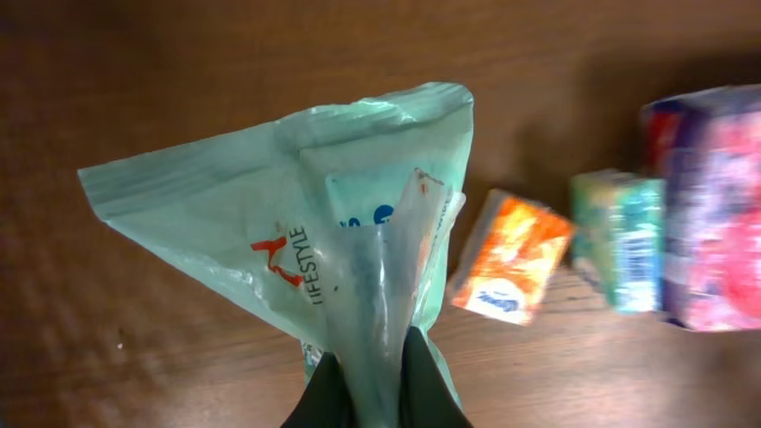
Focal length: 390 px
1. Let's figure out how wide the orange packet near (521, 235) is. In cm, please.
6
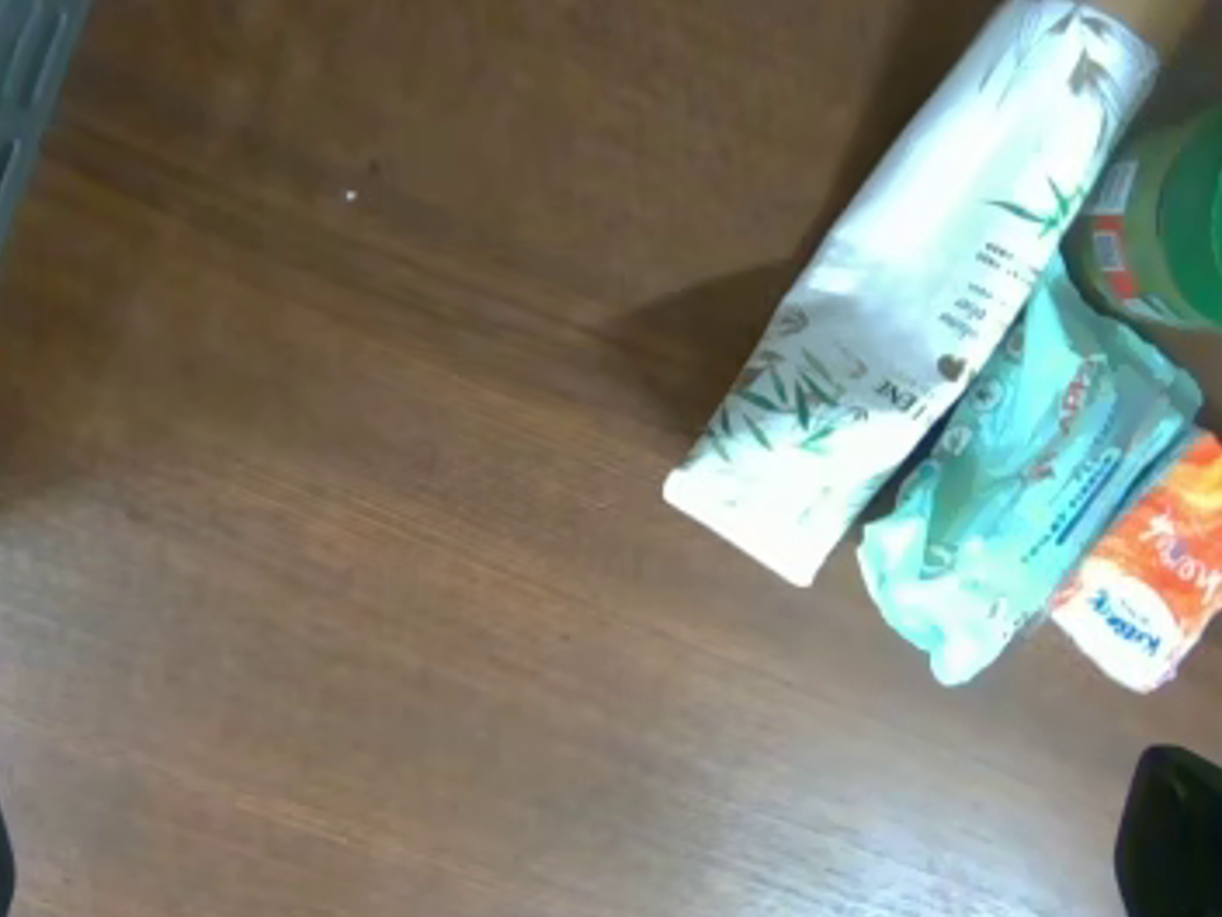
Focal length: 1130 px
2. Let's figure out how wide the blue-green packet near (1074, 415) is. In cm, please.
6
